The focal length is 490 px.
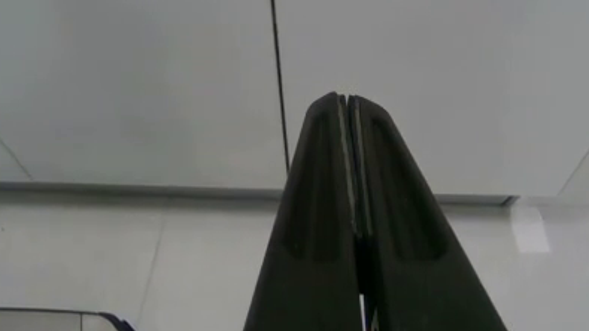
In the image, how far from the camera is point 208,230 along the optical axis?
2.445ft

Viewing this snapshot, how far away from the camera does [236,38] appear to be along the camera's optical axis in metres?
0.476

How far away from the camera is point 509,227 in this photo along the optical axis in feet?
2.409

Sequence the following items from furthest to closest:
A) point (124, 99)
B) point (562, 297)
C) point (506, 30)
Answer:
point (562, 297) → point (124, 99) → point (506, 30)

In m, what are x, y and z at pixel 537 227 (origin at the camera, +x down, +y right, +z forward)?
(0.094, 0.369, 0.733)

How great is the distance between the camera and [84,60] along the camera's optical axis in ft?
1.670

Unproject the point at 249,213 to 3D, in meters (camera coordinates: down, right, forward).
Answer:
(0.073, -0.068, 0.757)

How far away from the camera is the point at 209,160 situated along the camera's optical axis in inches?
25.43

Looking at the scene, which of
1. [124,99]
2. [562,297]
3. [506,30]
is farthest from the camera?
[562,297]

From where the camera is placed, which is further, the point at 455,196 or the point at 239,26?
the point at 455,196

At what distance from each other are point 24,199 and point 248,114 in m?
0.449

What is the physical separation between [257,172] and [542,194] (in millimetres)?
402

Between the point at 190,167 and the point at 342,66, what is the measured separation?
268 mm

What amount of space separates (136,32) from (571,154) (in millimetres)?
541

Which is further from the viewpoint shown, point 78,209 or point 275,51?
point 78,209

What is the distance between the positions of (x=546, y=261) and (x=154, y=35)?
616 millimetres

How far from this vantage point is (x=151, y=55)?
50.1 centimetres

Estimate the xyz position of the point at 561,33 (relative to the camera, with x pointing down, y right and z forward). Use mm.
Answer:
(-129, 261, 454)

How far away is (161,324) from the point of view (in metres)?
0.671

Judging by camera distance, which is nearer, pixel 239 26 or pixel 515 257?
pixel 239 26

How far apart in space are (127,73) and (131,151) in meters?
0.140

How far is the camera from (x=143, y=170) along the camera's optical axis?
669 mm

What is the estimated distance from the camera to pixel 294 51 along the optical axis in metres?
0.488
